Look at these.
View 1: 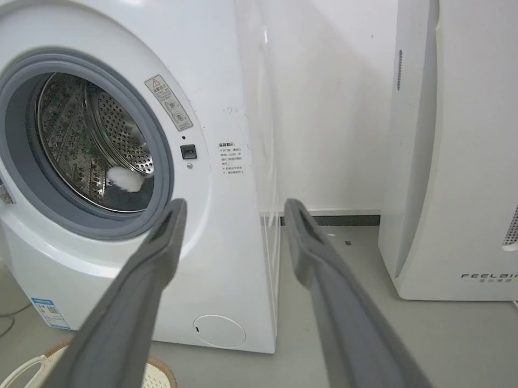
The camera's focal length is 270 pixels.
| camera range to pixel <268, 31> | 733 millimetres. |
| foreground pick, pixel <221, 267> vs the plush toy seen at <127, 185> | Pixel <221, 267>. |
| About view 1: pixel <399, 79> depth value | 582 millimetres. |
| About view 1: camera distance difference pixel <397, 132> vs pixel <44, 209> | 132 millimetres. |
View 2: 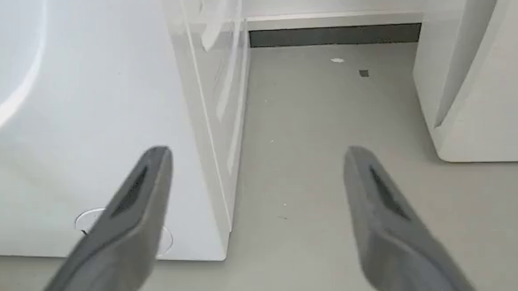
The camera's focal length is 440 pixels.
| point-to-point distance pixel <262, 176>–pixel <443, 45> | 320 millimetres. |
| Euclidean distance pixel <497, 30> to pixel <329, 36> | 460 millimetres. |
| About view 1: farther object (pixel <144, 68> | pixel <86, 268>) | Pixel <86, 268>. |
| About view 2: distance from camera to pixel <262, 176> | 685 millimetres. |
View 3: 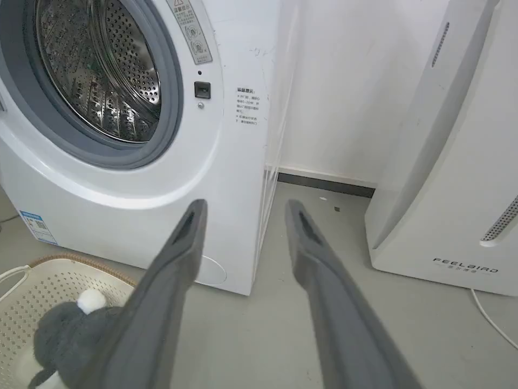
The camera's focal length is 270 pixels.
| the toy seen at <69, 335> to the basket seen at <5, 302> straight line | 146 millimetres. |
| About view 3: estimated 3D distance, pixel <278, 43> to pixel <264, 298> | 556 millimetres. |
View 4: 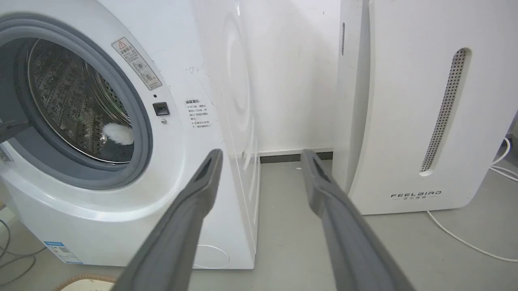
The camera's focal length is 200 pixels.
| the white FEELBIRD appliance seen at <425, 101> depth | 426 millimetres. |
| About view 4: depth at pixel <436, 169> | 522 millimetres. |
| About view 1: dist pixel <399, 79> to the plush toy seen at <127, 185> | 645 millimetres. |
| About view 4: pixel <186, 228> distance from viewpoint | 70 millimetres. |
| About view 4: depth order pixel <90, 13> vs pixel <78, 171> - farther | Pixel <78, 171>. |
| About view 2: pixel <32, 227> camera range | 518 millimetres. |
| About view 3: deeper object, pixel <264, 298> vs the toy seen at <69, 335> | Pixel <264, 298>. |
